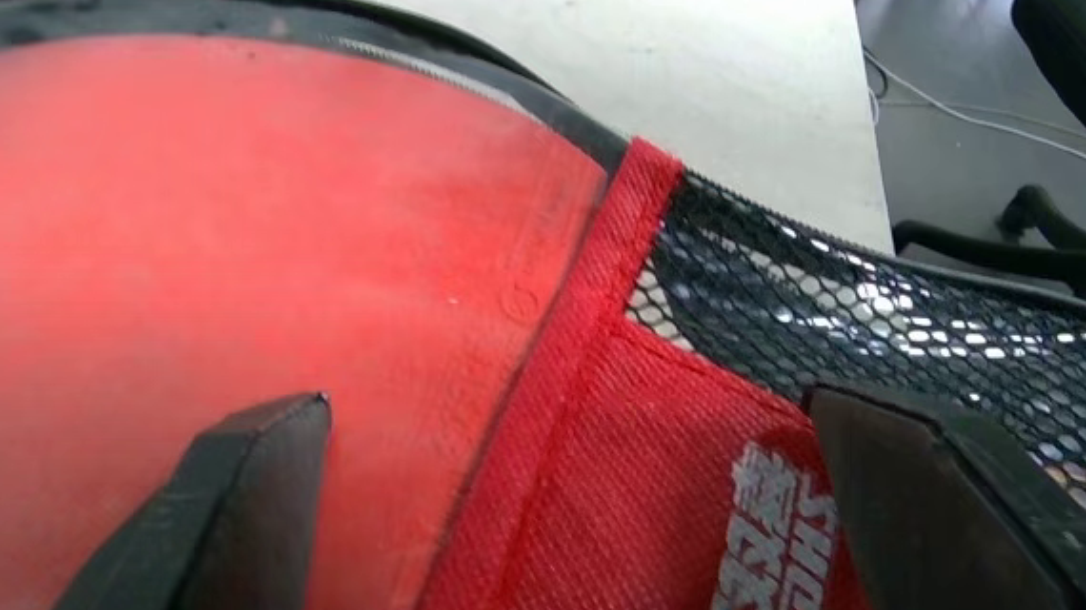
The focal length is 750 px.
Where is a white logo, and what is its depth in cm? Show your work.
Position in the image: (776, 523)
Edge pixels: (717, 582), (822, 603)
Apparent span = sqrt((822 - 717)**2 + (603 - 582)**2) = 107 px
Physical span ~ 1.4 cm
Depth = focal length * physical span / apparent span = 750 * 1.4 / 107 = 9.8 cm
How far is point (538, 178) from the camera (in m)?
0.14
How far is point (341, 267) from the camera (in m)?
0.12
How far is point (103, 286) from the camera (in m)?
0.12
